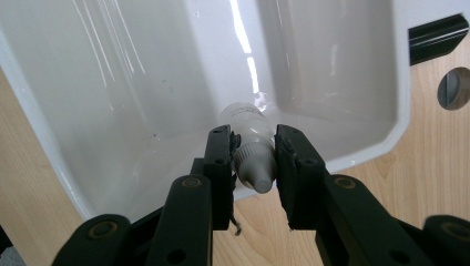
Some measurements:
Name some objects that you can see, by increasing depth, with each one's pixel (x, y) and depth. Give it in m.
- black plastic part: [103, 239]; 0.067 m
- black plastic part: [183, 233]; 0.068 m
- black plastic part: [302, 169]; 0.094 m
- black plastic part: [220, 146]; 0.112 m
- white plastic bin: [121, 99]; 0.223 m
- black plastic part: [439, 38]; 0.232 m

